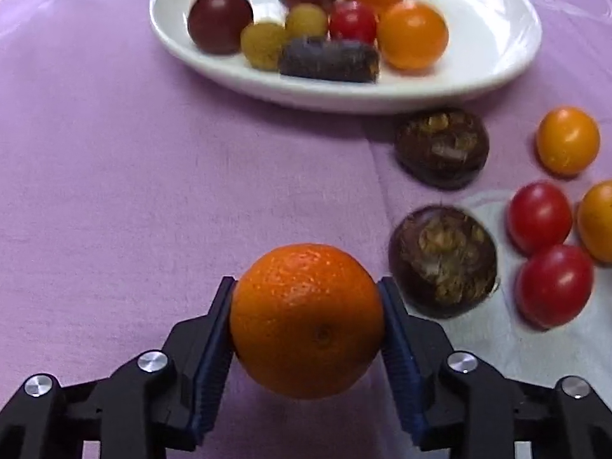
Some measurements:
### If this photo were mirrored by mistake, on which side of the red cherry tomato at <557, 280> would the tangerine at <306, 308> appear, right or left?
right

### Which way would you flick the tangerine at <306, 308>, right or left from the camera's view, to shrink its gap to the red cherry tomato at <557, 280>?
right

